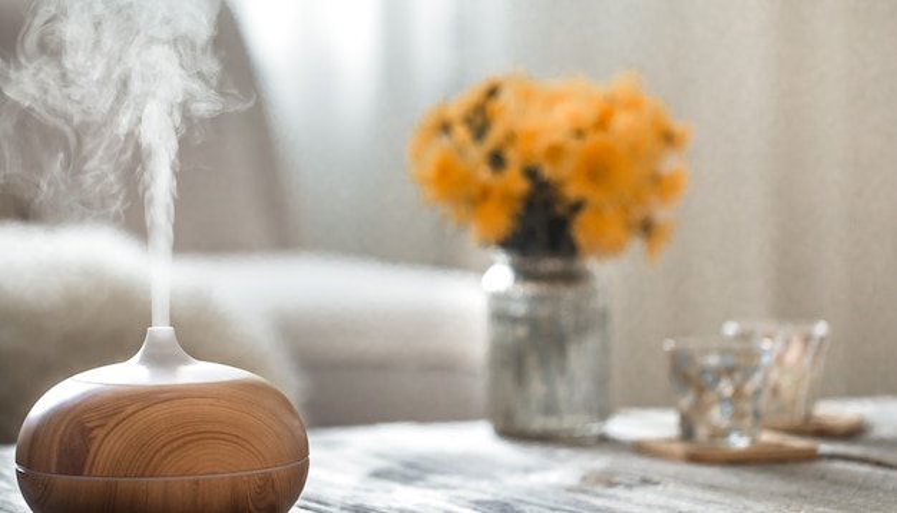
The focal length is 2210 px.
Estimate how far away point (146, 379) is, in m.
1.280
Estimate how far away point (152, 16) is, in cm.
147.8
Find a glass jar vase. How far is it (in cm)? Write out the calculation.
Pixel: (546, 348)
Edge pixels: (536, 257), (558, 440)
Size in pixels = √((558 - 536)² + (440 - 257)²) = 184 px
True size ≈ 14.4 cm
Distance = focal length × true size / size in pixels = 2210 × 14.4 / 184 = 173.0 cm
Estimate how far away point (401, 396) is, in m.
2.278
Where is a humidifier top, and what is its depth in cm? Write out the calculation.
Pixel: (161, 366)
Edge pixels: (72, 377), (251, 373)
Size in pixels = √((251 - 72)² + (377 - 373)²) = 179 px
True size ≈ 10.5 cm
Distance = focal length × true size / size in pixels = 2210 × 10.5 / 179 = 129.6 cm
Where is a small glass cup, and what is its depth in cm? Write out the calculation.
Pixel: (718, 387)
Edge pixels: (707, 337), (731, 446)
Size in pixels = √((731 - 707)² + (446 - 337)²) = 112 px
True size ≈ 8.2 cm
Distance = focal length × true size / size in pixels = 2210 × 8.2 / 112 = 161.8 cm
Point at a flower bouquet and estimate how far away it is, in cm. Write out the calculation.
Pixel: (552, 225)
Edge pixels: (549, 437), (552, 82)
Size in pixels = √((552 - 549)² + (437 - 82)²) = 355 px
True size ≈ 27.6 cm
Distance = focal length × true size / size in pixels = 2210 × 27.6 / 355 = 171.8 cm
